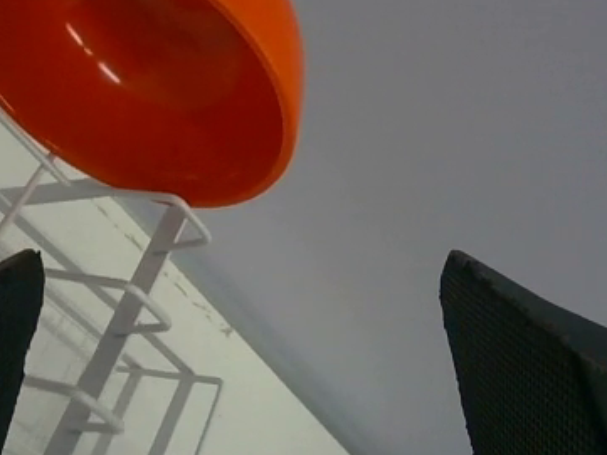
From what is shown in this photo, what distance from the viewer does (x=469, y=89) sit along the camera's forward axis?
0.374 metres

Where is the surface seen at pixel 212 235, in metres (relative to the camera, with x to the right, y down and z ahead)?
(-0.082, 0.007, 0.586)

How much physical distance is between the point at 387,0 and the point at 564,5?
0.086 metres

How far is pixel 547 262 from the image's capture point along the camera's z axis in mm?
482

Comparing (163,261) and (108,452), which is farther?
(108,452)

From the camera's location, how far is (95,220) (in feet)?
1.736

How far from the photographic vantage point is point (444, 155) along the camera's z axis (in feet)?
1.385

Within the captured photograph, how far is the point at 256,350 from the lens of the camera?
71.6 centimetres

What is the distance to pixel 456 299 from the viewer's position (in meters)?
0.143

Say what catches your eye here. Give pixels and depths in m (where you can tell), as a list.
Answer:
- rack wires (108, 355)
- bowl (125, 36): 0.214 m

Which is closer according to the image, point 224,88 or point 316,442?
point 224,88

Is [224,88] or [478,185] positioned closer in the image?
[224,88]

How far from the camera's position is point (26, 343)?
14.1cm

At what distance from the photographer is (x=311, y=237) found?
54.3cm

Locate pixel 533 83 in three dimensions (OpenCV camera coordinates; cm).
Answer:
(12.5, -7.9, 35.8)

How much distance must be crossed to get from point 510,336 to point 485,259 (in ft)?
1.308

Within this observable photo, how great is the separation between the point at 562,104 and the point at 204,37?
0.766ft

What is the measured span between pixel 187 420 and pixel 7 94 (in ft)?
1.532
